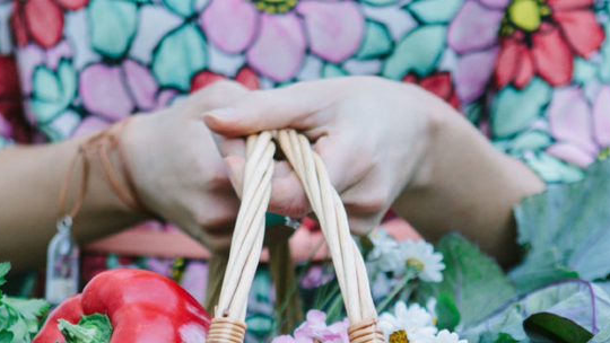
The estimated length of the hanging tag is 5.6 centimetres.
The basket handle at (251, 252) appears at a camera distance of 55.8 centimetres.
